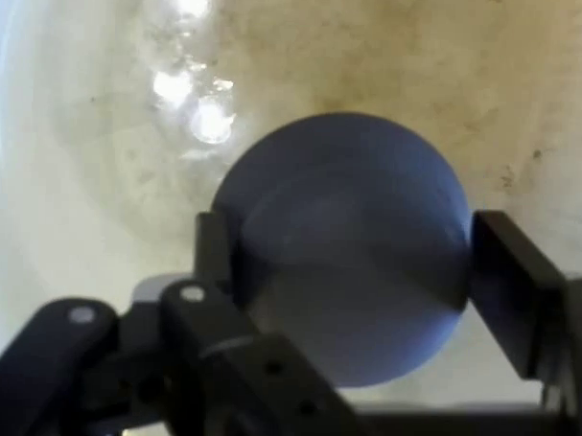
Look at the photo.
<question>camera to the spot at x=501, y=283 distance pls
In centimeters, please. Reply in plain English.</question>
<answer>The spot at x=501, y=283 lies at roughly 15.5 cm from the camera.</answer>
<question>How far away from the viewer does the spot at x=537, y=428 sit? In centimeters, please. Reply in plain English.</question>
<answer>Along the camera's viewing axis, the spot at x=537, y=428 is 9.9 cm out.</answer>
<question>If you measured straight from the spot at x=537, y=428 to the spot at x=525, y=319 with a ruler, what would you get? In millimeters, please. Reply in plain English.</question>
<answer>The Euclidean distance from the spot at x=537, y=428 to the spot at x=525, y=319 measures 48 mm.</answer>
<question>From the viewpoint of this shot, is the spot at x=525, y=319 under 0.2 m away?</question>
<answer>yes</answer>
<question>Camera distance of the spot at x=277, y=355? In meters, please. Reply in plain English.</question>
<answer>The spot at x=277, y=355 lies at roughly 0.100 m from the camera.</answer>
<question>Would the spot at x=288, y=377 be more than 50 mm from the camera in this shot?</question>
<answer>yes</answer>
